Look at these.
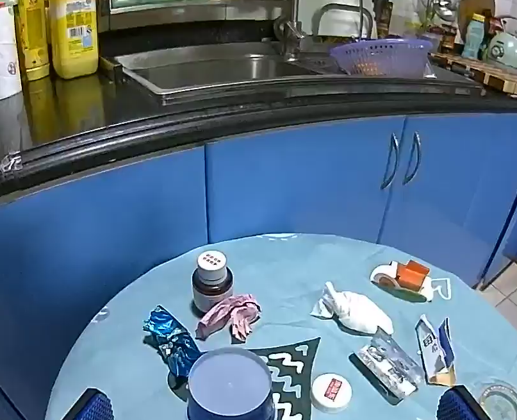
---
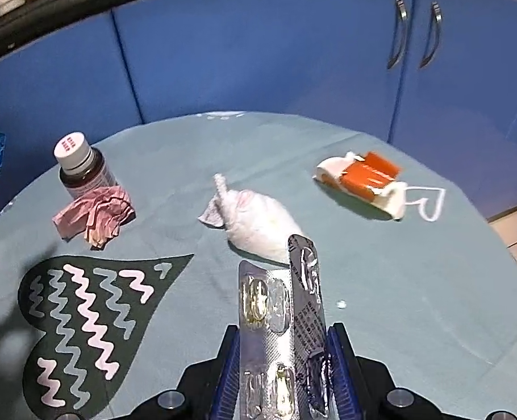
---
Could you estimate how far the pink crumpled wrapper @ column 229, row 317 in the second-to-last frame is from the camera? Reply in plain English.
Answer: The z-distance from the camera to the pink crumpled wrapper @ column 229, row 317 in the second-to-last frame is 415 mm.
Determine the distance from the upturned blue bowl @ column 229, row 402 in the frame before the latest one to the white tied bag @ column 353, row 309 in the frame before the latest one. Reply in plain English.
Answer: The direct distance between the upturned blue bowl @ column 229, row 402 in the frame before the latest one and the white tied bag @ column 353, row 309 in the frame before the latest one works out to 185 mm.
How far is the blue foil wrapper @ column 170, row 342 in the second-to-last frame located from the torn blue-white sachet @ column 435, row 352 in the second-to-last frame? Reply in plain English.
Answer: The 3D distance between the blue foil wrapper @ column 170, row 342 in the second-to-last frame and the torn blue-white sachet @ column 435, row 352 in the second-to-last frame comes to 275 mm.
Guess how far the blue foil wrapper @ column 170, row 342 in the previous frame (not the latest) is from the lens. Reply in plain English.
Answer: The depth at the blue foil wrapper @ column 170, row 342 in the previous frame (not the latest) is 370 mm.
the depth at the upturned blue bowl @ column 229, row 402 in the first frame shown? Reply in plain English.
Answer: In camera coordinates, the upturned blue bowl @ column 229, row 402 in the first frame shown has a depth of 284 mm.
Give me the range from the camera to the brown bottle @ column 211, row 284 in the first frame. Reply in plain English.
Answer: Seen from the camera, the brown bottle @ column 211, row 284 in the first frame lies at a depth of 403 mm.
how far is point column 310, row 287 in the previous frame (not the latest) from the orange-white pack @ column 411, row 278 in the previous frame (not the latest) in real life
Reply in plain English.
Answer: distance from the orange-white pack @ column 411, row 278 in the previous frame (not the latest) to point column 310, row 287 in the previous frame (not the latest) is roughly 126 mm
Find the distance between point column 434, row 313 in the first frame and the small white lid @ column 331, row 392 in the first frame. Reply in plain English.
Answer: The actual distance between point column 434, row 313 in the first frame and the small white lid @ column 331, row 392 in the first frame is close to 191 mm.
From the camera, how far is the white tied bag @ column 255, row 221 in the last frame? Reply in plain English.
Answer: The photo places the white tied bag @ column 255, row 221 in the last frame at a depth of 245 mm.
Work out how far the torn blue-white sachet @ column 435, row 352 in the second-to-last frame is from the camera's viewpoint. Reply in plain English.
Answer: The range from the camera to the torn blue-white sachet @ column 435, row 352 in the second-to-last frame is 364 mm.
